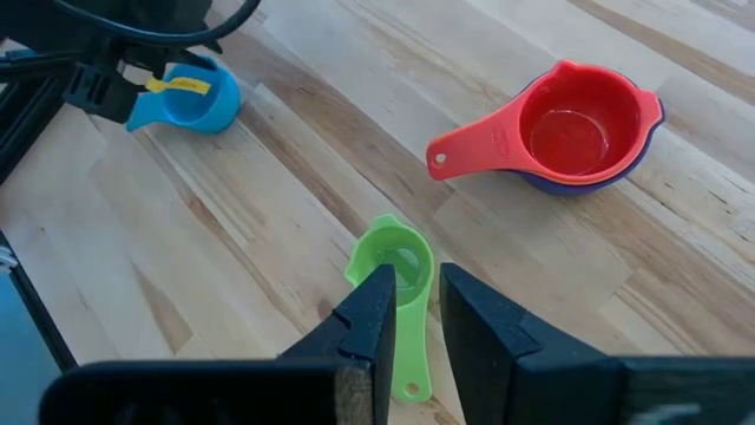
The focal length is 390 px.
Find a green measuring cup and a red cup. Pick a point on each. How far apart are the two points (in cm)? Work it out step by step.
Green measuring cup: pixel (392, 243), depth ≈ 31.2 cm
Red cup: pixel (568, 135), depth ≈ 28.6 cm
Gap in the image plane ≈ 15.5 cm
Depth gap = 31.2 − 28.6 = 2.6 cm
Total distance = √(gap in the image plane² + depth gap²) = √(15.5² + 2.6²) = 15.7 cm
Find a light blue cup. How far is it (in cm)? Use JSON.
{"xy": [203, 112], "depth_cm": 37.9}
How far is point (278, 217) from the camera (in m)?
0.368
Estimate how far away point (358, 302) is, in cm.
7.9
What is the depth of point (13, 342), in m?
0.449
